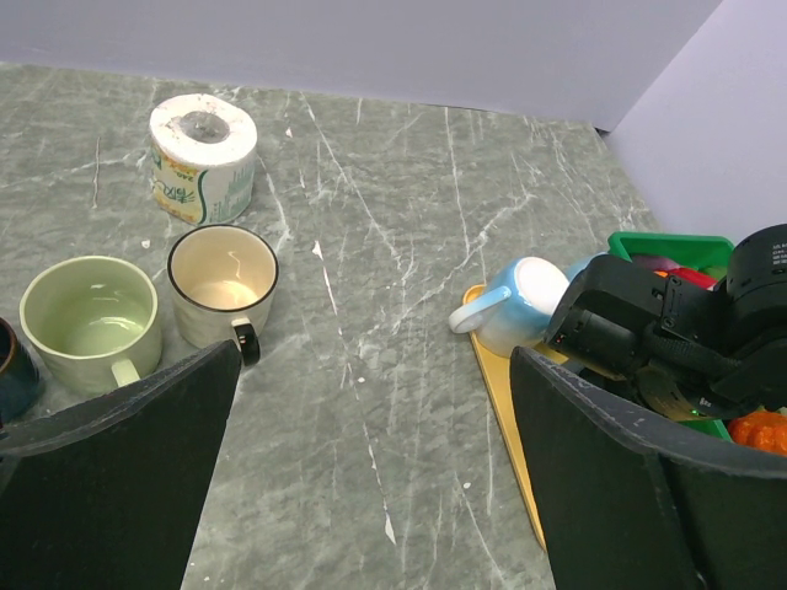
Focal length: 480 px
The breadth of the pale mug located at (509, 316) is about 81 millimeters.
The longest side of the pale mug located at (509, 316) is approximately 114 millimeters.
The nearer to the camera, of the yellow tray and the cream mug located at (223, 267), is the cream mug.
